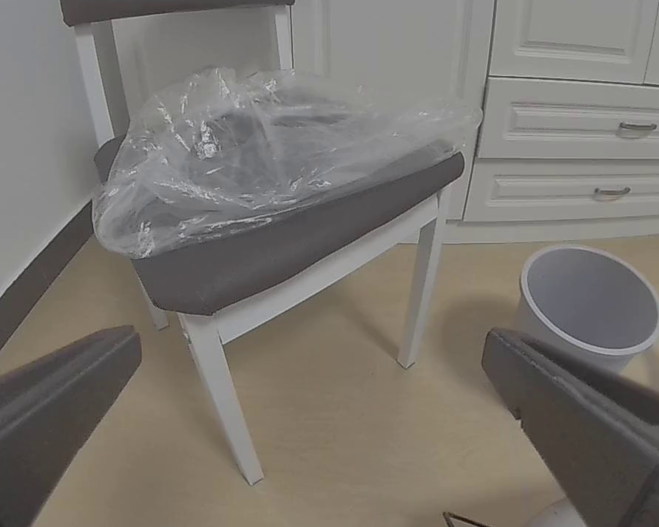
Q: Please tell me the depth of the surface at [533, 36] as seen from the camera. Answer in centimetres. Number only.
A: 61.7
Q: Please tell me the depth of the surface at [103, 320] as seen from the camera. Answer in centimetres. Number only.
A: 78.6
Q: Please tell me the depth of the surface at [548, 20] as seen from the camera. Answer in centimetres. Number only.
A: 59.2
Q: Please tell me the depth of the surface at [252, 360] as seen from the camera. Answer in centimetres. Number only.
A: 74.0
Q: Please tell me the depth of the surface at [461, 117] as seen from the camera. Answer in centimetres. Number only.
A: 41.4
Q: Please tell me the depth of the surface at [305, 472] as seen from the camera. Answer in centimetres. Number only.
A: 59.1
